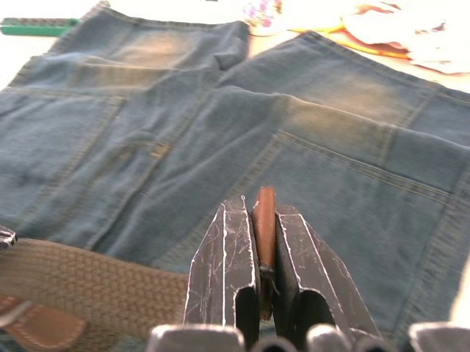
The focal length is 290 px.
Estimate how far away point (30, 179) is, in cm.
24.3
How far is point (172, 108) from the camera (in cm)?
30.0
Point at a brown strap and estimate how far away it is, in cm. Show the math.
Pixel: (123, 297)
Opposite edges: (82, 319), (98, 254)
Size in the image = sqrt((98 - 82)^2 + (319 - 254)^2) = 67 px
Actual size: about 3.2 cm
Depth = focal length * actual size / size in the image = 290 * 3.2 / 67 = 13.9 cm
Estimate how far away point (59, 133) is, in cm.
28.5
